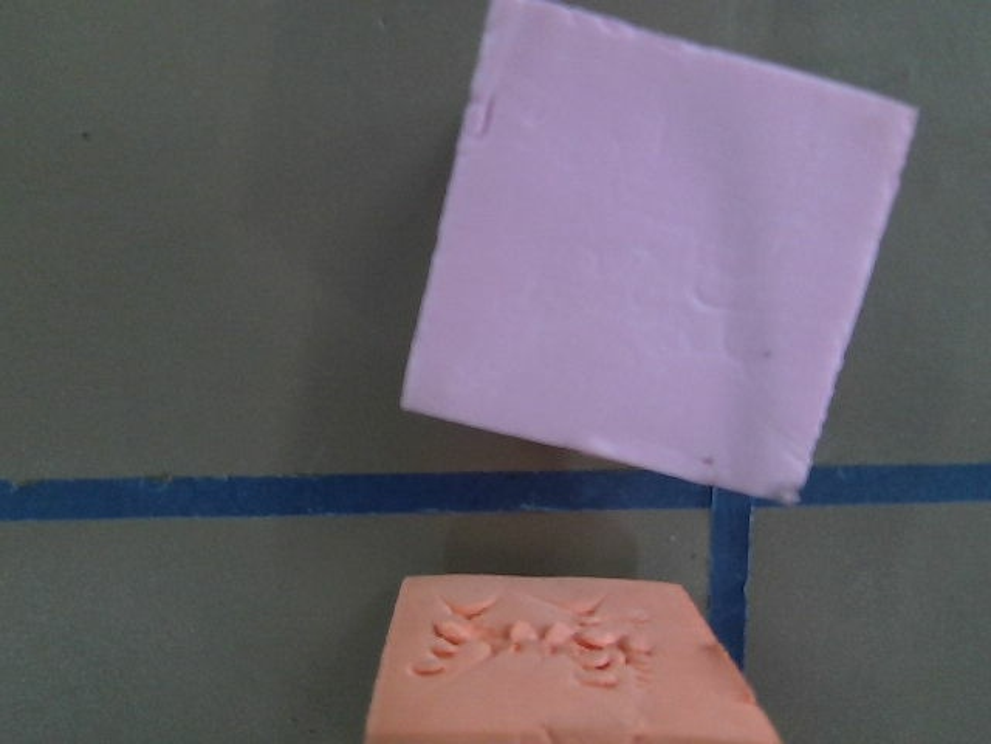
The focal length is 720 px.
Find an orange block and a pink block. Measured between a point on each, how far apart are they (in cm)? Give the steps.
Orange block: pixel (493, 659), depth ≈ 12.0 cm
Pink block: pixel (669, 205), depth ≈ 10.1 cm
Difference in the image plane ≈ 7.5 cm
Depth difference = 12.0 - 10.1 = 1.9 cm
Distance = √(difference in the image plane² + depth difference²) = √(7.5² + 1.9²) = 7.7 cm
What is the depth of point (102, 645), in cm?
17.2
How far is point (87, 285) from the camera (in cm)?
15.9
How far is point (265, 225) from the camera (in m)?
0.16
